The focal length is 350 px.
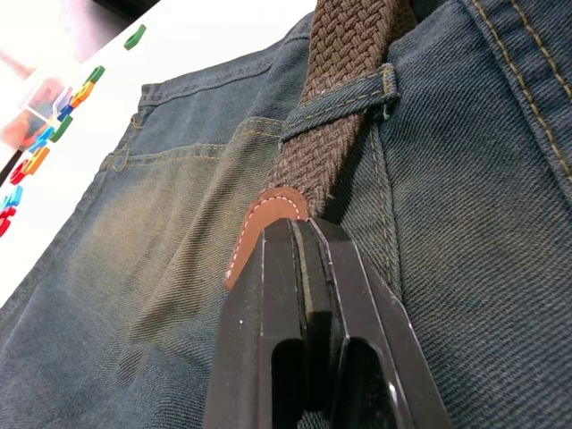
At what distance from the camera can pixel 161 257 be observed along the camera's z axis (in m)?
0.184

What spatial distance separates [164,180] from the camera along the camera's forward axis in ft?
0.782

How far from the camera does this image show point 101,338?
0.594 feet

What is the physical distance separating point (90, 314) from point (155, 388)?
113mm

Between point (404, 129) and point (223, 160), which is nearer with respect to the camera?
point (404, 129)

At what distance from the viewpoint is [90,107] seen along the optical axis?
0.543m

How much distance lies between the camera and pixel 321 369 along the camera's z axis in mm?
62

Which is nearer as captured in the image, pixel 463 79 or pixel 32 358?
pixel 463 79

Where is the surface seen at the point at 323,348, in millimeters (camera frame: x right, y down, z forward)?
(7, 24, 61)

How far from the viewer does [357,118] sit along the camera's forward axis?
0.111m

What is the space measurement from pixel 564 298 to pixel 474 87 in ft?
0.194

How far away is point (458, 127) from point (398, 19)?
0.060 m

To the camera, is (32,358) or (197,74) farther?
(197,74)

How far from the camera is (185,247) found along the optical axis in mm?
155

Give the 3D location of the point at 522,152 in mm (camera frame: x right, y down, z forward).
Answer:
(60, -15, 87)

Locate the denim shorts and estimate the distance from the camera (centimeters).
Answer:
(134,268), 20.1 centimeters

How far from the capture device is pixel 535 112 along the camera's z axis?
8.5 centimetres

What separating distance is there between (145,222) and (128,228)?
0.064ft
